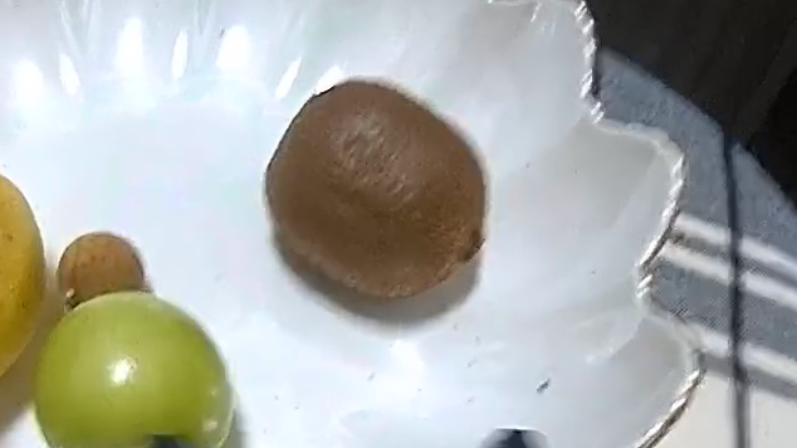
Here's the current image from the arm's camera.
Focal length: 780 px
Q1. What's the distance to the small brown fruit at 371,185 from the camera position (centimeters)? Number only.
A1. 19.7

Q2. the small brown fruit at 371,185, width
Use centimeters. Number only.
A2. 6.1

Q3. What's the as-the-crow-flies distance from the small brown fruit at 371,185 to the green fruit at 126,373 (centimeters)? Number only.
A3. 7.7

